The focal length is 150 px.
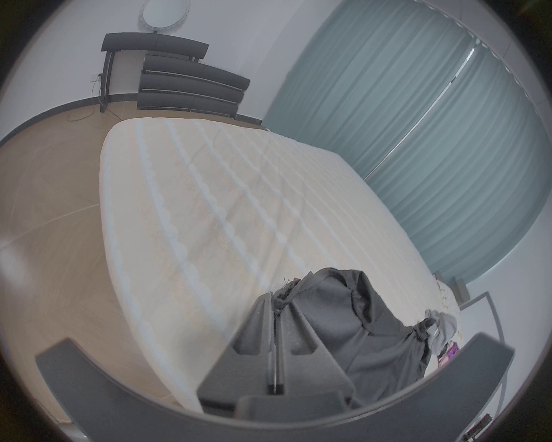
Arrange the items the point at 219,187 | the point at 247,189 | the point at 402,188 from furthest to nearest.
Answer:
the point at 402,188 > the point at 247,189 > the point at 219,187

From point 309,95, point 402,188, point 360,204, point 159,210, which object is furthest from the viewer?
point 309,95

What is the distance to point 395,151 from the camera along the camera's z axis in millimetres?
1097

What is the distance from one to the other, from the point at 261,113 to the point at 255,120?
0.450ft

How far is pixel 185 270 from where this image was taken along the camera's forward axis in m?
0.153

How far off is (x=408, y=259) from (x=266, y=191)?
829 millimetres

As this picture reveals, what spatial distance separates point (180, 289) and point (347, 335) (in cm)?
22.6

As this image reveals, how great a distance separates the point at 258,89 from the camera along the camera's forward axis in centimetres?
151.5

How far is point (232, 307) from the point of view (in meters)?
0.155

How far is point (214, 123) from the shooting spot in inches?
15.46

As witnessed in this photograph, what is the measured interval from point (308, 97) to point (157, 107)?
66.33 inches

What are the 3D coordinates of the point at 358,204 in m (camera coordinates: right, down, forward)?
(0.370, -0.075, 0.611)

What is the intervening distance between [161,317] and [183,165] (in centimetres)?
24.3

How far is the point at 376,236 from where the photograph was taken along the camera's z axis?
1.666ft

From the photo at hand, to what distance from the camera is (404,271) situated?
1.601 ft

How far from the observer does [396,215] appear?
125.1 cm

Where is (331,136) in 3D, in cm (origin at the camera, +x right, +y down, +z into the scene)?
(62.5, -93.4, 146.3)

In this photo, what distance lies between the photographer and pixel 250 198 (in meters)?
0.278

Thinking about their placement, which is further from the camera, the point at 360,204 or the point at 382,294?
the point at 360,204

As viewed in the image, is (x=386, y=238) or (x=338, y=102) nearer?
(x=386, y=238)

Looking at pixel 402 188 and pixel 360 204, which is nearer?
pixel 360 204

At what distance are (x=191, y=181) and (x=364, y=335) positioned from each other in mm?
384

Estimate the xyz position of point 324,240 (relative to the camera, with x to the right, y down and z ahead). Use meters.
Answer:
(0.109, 0.042, 0.319)
